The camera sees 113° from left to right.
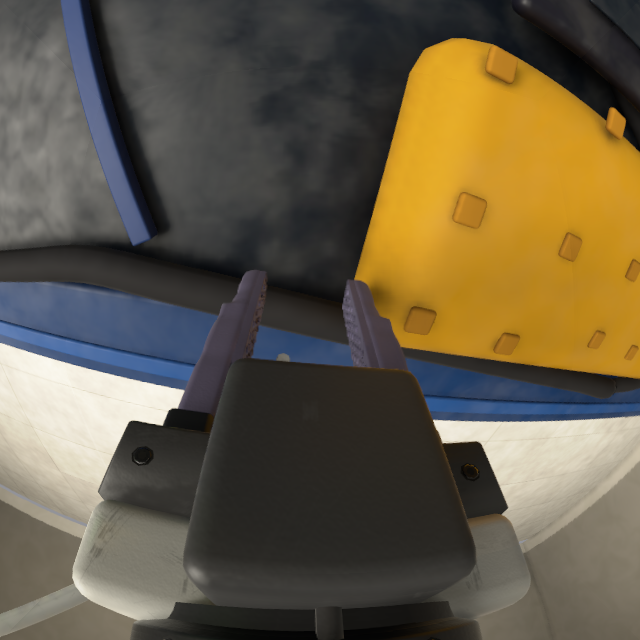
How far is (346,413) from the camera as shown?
0.04 metres

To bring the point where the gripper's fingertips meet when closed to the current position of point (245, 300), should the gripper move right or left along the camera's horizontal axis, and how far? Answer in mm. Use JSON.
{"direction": "left", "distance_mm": 23}

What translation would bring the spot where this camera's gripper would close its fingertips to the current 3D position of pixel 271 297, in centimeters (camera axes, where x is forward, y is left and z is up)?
(5.2, 2.6, 0.0)

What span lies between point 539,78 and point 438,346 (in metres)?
0.17

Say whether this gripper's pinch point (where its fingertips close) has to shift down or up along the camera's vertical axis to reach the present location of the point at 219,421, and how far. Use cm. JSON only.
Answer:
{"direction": "down", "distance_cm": 2.9}

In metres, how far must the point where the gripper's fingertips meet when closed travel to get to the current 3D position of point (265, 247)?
0.07

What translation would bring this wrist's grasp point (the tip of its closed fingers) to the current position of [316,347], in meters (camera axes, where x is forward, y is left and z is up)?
(0.087, -0.005, -0.038)

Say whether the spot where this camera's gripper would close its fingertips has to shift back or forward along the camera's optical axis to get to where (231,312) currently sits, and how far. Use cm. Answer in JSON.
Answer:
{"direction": "back", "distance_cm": 4.6}

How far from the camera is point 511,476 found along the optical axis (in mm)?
2003

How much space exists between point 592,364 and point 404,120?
24.8 cm

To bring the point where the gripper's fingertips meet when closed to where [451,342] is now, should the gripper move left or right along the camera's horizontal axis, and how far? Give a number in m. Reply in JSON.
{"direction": "right", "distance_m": 0.088}

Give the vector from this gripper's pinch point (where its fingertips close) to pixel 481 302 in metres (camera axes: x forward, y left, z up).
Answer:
(0.000, -0.099, -0.006)

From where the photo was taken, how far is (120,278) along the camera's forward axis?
0.653ft

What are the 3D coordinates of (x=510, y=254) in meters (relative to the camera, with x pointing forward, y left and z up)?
(0.153, -0.104, 0.036)

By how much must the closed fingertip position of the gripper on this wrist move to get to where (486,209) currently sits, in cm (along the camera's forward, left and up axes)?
(-2.8, -9.0, 3.9)

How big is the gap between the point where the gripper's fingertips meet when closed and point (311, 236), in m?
0.07

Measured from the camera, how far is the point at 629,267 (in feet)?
0.51

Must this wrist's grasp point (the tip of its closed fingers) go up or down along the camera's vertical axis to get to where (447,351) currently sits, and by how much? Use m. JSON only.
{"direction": "down", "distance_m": 0.037}

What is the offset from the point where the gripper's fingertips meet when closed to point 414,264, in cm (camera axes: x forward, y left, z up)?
(-0.8, -5.6, 1.3)

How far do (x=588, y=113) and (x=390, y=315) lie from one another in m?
0.18
